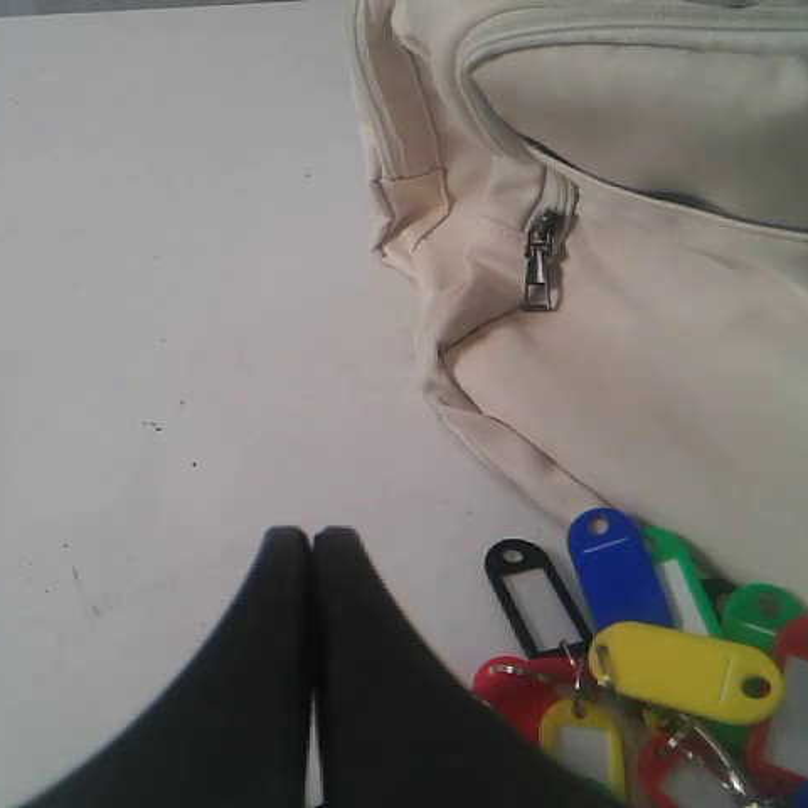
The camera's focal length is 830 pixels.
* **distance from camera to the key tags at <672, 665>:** 0.22m
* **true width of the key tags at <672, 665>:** 0.02m
